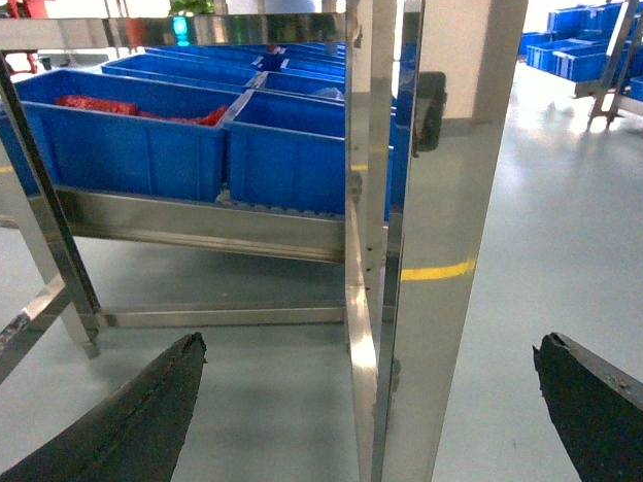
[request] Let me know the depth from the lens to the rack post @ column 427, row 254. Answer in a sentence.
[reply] The distance between the camera and the rack post @ column 427, row 254 comes out to 190 mm.
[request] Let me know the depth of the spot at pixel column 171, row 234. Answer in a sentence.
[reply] The distance between the camera and the spot at pixel column 171, row 234 comes out to 888 mm.
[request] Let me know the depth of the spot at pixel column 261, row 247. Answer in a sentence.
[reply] The distance between the camera and the spot at pixel column 261, row 247 comes out to 909 mm.
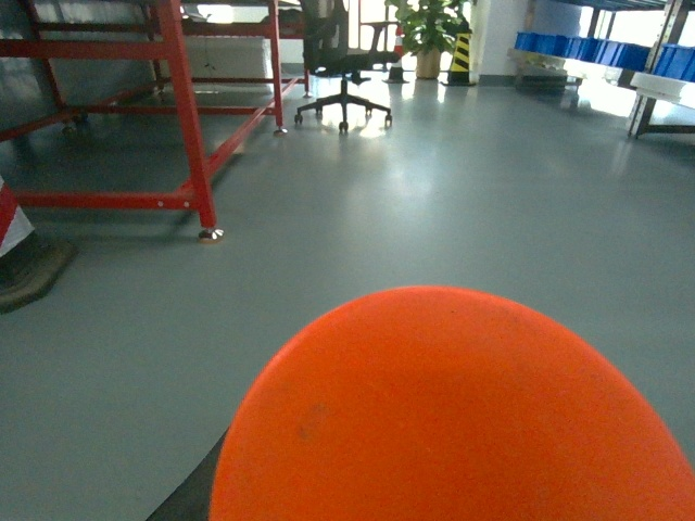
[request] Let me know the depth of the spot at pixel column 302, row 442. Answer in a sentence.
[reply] The distance between the camera and the spot at pixel column 302, row 442 comes out to 85 mm.
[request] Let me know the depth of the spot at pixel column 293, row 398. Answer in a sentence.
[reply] The distance between the camera and the spot at pixel column 293, row 398 comes out to 93 mm.
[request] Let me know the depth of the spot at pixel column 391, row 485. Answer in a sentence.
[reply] The distance between the camera and the spot at pixel column 391, row 485 comes out to 78 mm.
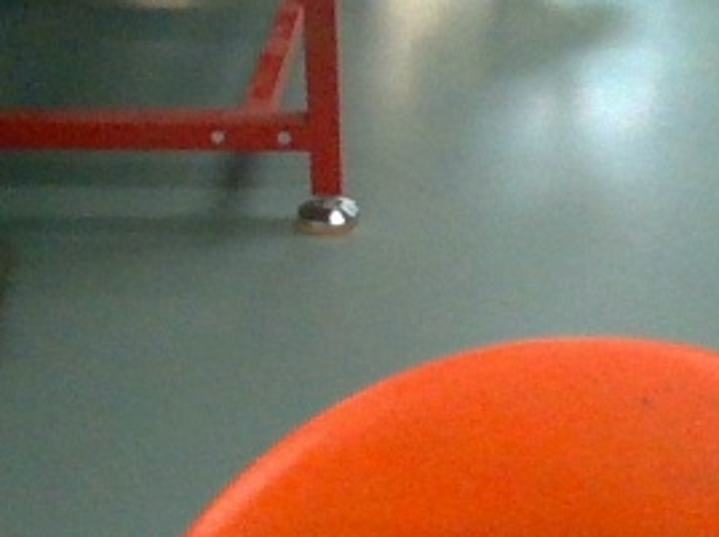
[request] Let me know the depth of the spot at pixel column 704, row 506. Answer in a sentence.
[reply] The distance between the camera and the spot at pixel column 704, row 506 comes out to 86 mm.
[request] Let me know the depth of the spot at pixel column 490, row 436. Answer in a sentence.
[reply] The distance between the camera and the spot at pixel column 490, row 436 comes out to 95 mm.
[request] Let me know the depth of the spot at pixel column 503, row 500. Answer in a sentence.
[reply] The distance between the camera and the spot at pixel column 503, row 500 comes out to 88 mm.
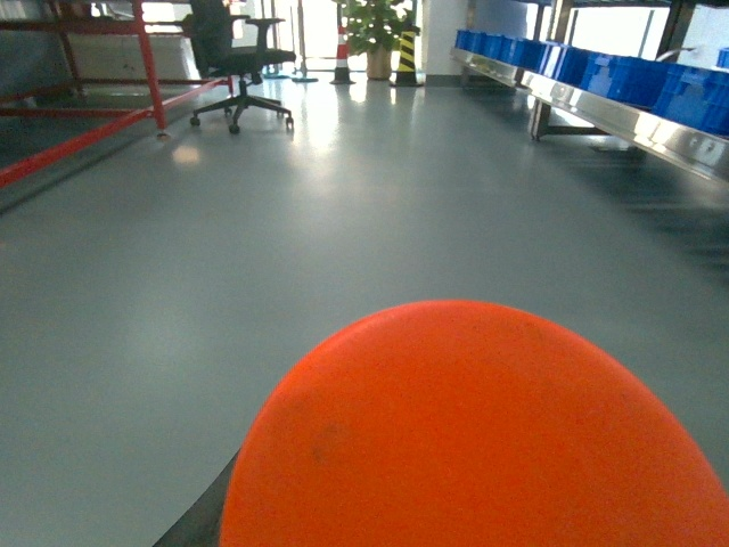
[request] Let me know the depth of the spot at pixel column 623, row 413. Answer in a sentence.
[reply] The distance between the camera and the spot at pixel column 623, row 413 comes out to 80 mm.
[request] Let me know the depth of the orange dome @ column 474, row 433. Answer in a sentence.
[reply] The distance between the camera and the orange dome @ column 474, row 433 comes out to 76 mm.
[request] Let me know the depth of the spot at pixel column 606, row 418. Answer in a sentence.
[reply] The distance between the camera and the spot at pixel column 606, row 418 comes out to 79 mm.
